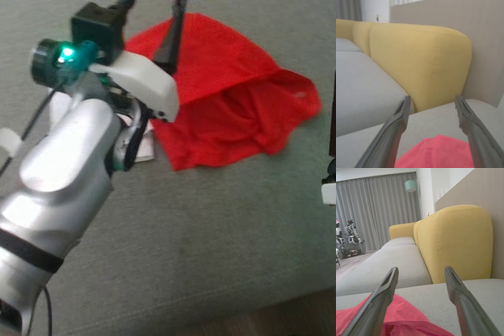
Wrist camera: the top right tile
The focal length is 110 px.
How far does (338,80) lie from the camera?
1.970 feet

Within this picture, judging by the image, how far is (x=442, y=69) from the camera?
1.715ft

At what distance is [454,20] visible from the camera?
2.418ft

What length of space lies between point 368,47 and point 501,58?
4.485 ft

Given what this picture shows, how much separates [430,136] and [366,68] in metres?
0.700

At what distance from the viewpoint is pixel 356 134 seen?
330 mm

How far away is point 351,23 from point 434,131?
2591mm

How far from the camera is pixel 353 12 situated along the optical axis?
9.407 ft

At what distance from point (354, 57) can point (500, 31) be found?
109.6 cm

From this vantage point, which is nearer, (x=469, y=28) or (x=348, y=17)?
(x=469, y=28)

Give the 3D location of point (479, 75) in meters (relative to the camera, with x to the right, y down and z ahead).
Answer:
(0.348, -0.048, 0.631)

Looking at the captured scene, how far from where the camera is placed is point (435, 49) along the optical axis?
0.496 m

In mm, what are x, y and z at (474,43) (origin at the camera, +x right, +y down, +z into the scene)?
(314, -236, 638)

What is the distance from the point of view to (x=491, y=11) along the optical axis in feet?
1.763

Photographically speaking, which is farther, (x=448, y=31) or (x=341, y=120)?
(x=448, y=31)

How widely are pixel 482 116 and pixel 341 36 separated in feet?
8.591

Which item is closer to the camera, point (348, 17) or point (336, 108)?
point (336, 108)

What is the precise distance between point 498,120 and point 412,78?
447 millimetres

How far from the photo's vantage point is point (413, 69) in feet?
2.004

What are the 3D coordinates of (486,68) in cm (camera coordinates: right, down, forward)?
(36.7, -8.5, 59.5)

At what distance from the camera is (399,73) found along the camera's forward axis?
755mm

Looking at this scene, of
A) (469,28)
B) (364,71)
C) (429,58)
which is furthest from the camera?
(364,71)

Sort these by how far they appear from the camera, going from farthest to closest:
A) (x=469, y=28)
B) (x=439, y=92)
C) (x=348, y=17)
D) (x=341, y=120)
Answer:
(x=348, y=17) > (x=469, y=28) > (x=439, y=92) > (x=341, y=120)
